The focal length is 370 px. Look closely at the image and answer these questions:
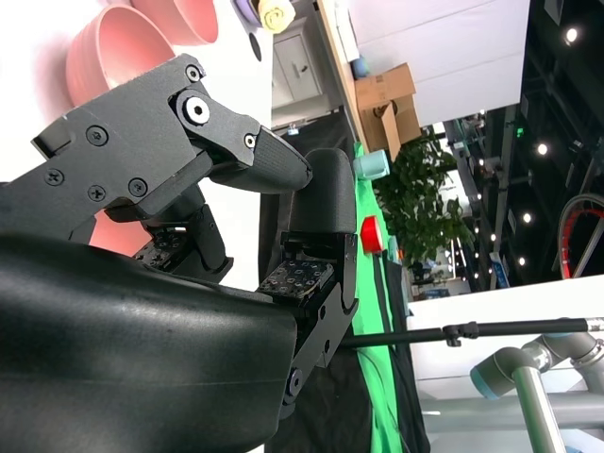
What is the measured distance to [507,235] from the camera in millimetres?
4769

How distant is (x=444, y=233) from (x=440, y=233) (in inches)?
1.72

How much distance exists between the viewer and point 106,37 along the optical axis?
31.3 centimetres

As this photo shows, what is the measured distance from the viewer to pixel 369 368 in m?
0.772

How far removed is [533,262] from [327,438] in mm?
5001

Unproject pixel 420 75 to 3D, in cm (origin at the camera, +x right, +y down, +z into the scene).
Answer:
(67.9, -89.6, 216.9)

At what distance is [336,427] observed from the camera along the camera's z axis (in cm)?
71.9

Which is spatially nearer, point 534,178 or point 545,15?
point 545,15

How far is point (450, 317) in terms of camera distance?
11.886 ft

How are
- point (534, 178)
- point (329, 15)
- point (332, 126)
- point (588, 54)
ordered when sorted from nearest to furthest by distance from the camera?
point (332, 126) → point (329, 15) → point (588, 54) → point (534, 178)

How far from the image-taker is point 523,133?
4.295 meters

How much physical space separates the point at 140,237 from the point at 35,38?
16.7 centimetres

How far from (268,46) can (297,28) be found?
1118mm

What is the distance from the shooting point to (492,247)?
486.7cm

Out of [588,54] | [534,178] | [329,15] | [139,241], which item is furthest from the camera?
[534,178]

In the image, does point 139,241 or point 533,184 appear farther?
point 533,184

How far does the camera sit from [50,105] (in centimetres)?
27.2

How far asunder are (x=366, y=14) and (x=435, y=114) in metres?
0.749

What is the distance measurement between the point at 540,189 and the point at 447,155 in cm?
140.9

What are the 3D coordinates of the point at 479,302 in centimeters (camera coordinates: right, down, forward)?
(173.3, 72.9, 365.7)

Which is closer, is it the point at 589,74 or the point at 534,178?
the point at 589,74

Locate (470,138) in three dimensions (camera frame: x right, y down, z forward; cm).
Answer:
(222.2, -121.2, 495.5)

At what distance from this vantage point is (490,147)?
4.793m
